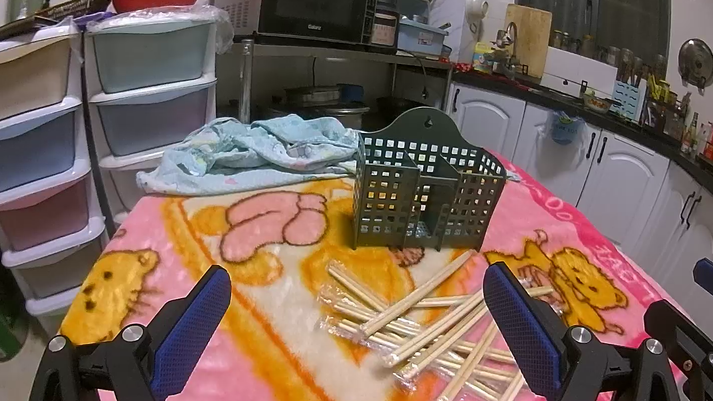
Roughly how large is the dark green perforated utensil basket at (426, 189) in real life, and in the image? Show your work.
True size: about 17.5 cm
Edges: (428, 247), (431, 108)
Apparent size = sqrt((431 - 428)^2 + (247 - 108)^2) = 139 px
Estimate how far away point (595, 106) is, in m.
1.273
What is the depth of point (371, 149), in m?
0.389
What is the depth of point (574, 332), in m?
0.061
